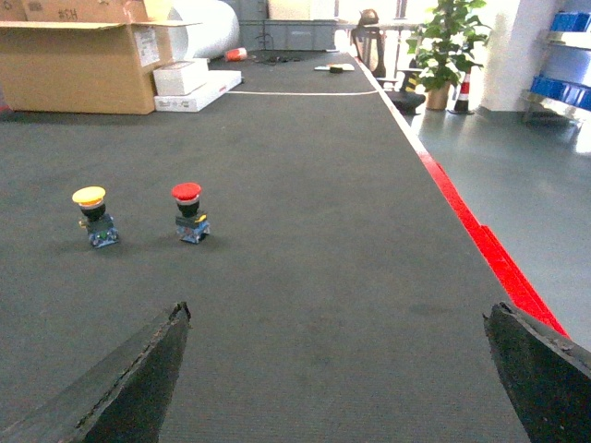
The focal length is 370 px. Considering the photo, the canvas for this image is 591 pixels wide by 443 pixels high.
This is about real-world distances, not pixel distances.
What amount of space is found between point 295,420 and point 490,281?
29.6cm

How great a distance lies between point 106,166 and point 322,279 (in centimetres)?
58.1

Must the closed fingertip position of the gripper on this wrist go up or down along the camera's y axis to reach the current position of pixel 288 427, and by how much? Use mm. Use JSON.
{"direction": "down", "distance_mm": 137}

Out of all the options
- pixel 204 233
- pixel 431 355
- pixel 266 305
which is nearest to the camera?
pixel 431 355

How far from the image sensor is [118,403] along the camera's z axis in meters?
0.07

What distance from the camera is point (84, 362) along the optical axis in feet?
1.15

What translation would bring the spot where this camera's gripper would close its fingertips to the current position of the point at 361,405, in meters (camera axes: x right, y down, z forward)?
(0.043, 0.127, 0.213)

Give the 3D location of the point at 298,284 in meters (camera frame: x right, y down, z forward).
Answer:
(-0.003, 0.066, 0.447)

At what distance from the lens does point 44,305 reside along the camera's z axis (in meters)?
0.41

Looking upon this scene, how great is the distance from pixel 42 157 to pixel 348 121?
781 mm

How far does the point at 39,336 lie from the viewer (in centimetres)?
37.7

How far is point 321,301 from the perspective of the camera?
423 mm

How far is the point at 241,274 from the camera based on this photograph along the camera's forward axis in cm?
46.2

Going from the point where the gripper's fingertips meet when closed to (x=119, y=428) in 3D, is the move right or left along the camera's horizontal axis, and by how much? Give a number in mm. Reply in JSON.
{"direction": "left", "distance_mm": 43}

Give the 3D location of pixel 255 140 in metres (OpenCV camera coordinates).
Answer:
(-0.115, -0.226, 0.937)

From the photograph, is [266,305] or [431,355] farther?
[266,305]

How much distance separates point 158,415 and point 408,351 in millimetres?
318

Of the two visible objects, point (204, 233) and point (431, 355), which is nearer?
point (431, 355)

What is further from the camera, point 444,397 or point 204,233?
point 204,233

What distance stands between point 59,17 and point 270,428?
1.25 meters

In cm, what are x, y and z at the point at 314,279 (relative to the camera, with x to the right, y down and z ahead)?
(1.7, 6.1, 45.6)

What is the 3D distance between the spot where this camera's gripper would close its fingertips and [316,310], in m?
0.32

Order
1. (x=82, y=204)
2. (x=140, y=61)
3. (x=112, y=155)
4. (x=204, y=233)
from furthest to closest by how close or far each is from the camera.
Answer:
(x=140, y=61) → (x=112, y=155) → (x=204, y=233) → (x=82, y=204)

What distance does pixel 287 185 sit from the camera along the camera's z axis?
2.319 ft

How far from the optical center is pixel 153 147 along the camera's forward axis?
2.924 feet

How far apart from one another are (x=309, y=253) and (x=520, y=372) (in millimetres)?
418

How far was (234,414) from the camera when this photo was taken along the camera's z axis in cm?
30.6
